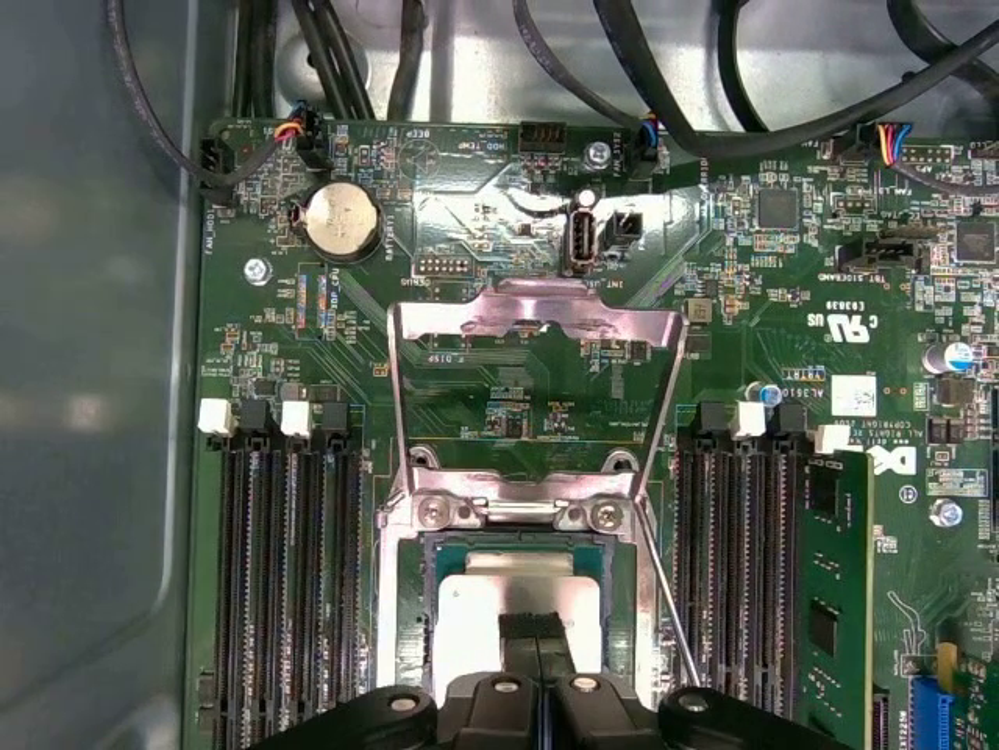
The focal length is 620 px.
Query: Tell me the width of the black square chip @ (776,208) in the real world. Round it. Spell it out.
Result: one centimetre
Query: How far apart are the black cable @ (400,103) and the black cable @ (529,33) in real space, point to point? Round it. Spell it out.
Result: seven centimetres
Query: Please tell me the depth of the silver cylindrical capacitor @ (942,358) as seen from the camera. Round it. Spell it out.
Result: seventeen centimetres
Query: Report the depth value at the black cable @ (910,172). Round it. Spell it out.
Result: seventeen centimetres
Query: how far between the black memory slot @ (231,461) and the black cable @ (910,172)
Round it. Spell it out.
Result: twenty centimetres
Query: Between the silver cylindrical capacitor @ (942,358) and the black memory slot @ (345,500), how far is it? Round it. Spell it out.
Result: seventeen centimetres
